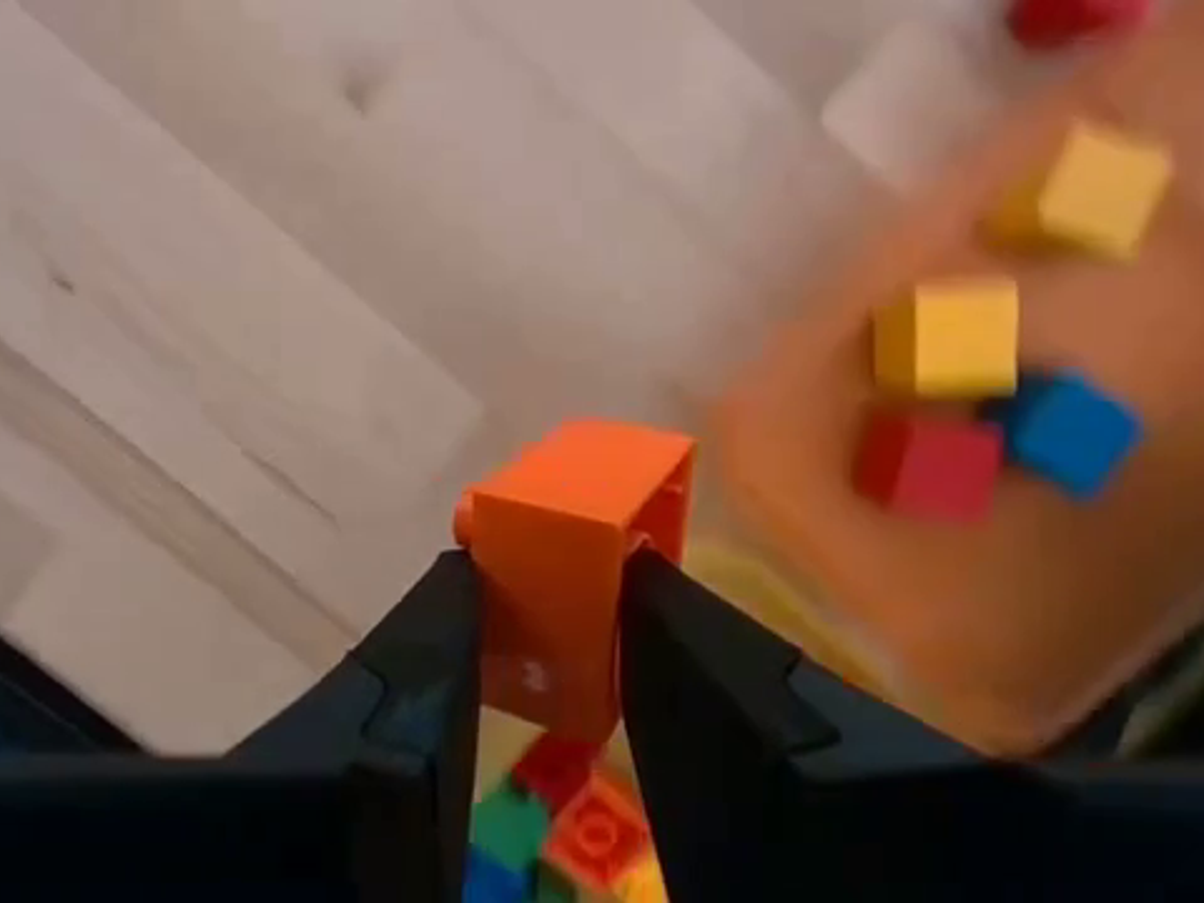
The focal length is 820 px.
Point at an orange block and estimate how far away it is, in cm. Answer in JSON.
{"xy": [585, 500], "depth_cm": 9.6}
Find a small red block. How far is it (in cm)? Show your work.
Position in the image: (550, 773)
Endpoints: (533, 746), (582, 786)
Span in pixels = √((582 − 533)² + (786 − 746)²) = 63 px
Actual span ≈ 2.2 cm
Depth = focal length × actual span / span in pixels = 820 × 2.2 / 63 = 28.6 cm
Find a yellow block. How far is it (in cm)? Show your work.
Position in the image: (941, 334)
Endpoints: (945, 282), (945, 395)
Span in pixels = 395 − 282 = 113 px
Actual span ≈ 3.4 cm
Depth = focal length × actual span / span in pixels = 820 × 3.4 / 113 = 24.7 cm
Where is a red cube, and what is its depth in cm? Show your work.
Position in the image: (929, 455)
Endpoints: (922, 514), (933, 417)
Span in pixels = √((933 − 922)² + (514 − 417)²) = 98 px
Actual span ≈ 3.0 cm
Depth = focal length × actual span / span in pixels = 820 × 3.0 / 98 = 25.1 cm
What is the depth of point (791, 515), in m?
0.286
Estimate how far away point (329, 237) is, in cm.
27.7
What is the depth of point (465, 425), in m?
0.286
